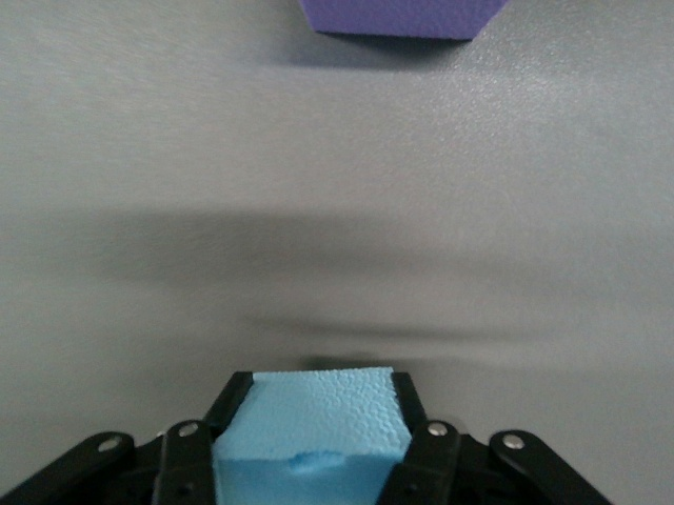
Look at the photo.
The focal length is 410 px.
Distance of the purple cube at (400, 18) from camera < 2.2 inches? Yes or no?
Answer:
No
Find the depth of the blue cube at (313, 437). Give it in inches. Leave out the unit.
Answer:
4
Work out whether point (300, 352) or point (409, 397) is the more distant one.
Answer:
point (300, 352)
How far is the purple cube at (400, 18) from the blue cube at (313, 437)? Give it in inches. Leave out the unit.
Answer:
5
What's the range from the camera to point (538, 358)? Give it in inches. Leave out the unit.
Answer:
7
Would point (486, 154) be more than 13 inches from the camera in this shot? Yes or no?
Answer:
No
